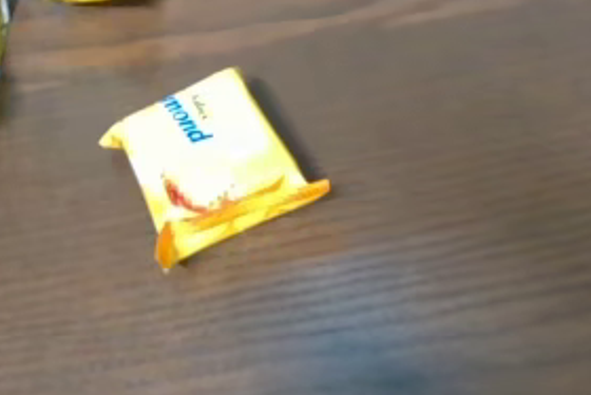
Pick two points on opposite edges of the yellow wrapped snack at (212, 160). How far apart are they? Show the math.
True span ≈ 5.6 cm
Opposite edges: (179, 92), (246, 229)
Span in the image = √((246 - 179)² + (229 - 92)²) = 153 px
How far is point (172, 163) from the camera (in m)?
0.230
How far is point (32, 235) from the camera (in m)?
0.251
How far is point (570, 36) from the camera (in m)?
0.282
